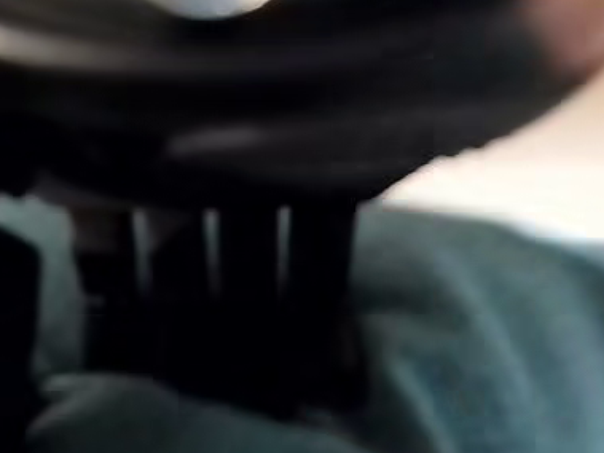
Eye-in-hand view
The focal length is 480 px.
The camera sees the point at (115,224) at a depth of eight centimetres.
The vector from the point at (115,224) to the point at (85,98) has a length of four centimetres.
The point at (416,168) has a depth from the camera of seven centimetres.
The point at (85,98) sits five centimetres from the camera.
